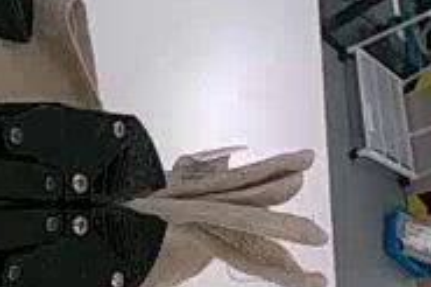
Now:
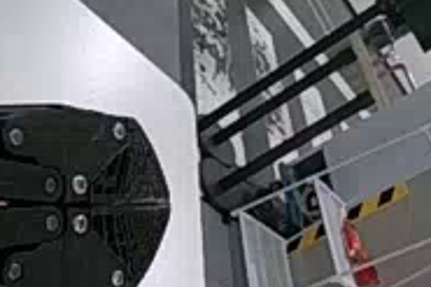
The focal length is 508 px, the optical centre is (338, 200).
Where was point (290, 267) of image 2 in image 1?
[405, 108]
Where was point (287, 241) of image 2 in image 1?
[404, 82]
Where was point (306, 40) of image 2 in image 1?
out of view
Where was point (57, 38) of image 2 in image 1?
out of view
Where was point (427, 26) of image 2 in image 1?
out of view
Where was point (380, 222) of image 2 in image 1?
out of view
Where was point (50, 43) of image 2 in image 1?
out of view
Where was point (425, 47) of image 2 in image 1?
out of view
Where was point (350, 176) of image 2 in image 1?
out of view
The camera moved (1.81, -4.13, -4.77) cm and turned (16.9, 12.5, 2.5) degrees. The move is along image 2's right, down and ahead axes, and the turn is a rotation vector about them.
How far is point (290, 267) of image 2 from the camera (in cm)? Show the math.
Same point in image 1: (405, 108)
Lens distortion: small
Corrected for the turn = (405, 108) rotated by (-16.9, -12.5, -2.5) degrees = (292, 259)
Shift in y = 259 − 267 = -8 px, too small to triangulate
Estimated depth ≈ 264.0 cm
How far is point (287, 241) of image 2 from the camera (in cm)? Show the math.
Same point in image 1: (404, 82)
Lens distortion: small
Corrected for the turn = (404, 82) rotated by (-16.9, -12.5, -2.5) degrees = (290, 234)
Shift in y = 234 − 241 = -7 px, too small to triangulate
Estimated depth ≈ 270.7 cm
